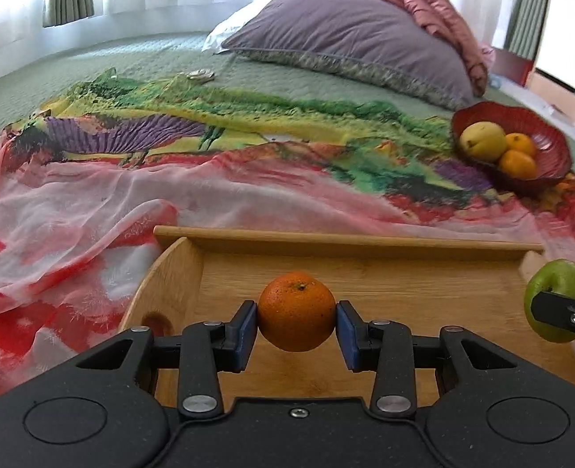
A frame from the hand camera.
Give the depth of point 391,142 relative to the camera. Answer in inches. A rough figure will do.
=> The estimated depth of point 391,142 from the camera is 16 in.
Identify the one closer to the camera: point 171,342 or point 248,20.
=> In the comparison between point 171,342 and point 248,20, the closer to the camera is point 171,342.
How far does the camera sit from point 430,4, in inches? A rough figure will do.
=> The camera's distance to point 430,4 comes out to 29 in.
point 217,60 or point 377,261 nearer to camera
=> Looking at point 217,60 and point 377,261, what sits nearer the lens is point 377,261.
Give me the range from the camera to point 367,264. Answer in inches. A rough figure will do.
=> Point 367,264 appears at a camera distance of 10 in.
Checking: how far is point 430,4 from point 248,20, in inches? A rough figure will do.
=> A string stretched from point 430,4 to point 248,20 would measure 22 in.
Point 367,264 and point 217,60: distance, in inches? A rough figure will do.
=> The vector from point 367,264 to point 217,60 has a length of 30 in.
